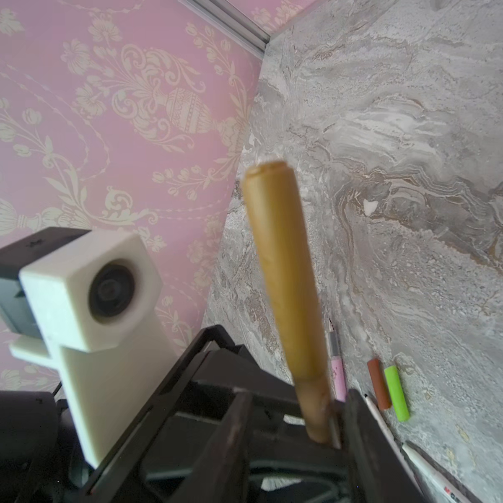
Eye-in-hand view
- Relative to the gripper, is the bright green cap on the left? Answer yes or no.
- no
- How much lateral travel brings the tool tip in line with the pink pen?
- right by 47 mm
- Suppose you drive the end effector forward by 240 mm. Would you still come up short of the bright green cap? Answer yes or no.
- no
